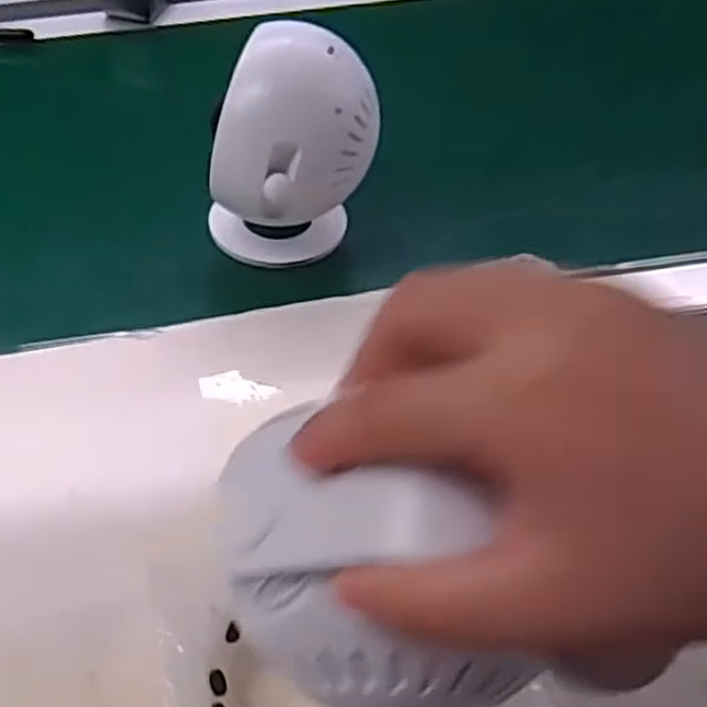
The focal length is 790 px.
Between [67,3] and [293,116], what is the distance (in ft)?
1.451

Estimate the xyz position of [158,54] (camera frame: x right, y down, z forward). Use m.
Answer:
(-0.198, -0.292, 0.785)

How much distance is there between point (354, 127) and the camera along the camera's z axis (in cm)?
47.4

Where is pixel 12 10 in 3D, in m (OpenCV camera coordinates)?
(-0.331, -0.329, 0.743)

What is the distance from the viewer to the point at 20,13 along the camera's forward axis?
0.744 metres

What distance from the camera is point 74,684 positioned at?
32.0cm

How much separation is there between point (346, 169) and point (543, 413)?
335 mm

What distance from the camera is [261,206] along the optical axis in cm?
48.2

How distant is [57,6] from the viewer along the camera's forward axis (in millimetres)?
762

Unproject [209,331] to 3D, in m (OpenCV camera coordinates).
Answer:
(-0.089, -0.012, 0.473)

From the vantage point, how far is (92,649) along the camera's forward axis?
32.9cm

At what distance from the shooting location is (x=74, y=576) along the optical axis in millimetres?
352

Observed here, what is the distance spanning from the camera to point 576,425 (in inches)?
6.83

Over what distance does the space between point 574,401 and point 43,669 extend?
26.7 centimetres

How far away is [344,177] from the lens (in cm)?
48.7

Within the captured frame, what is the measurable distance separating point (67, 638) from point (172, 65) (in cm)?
62.0
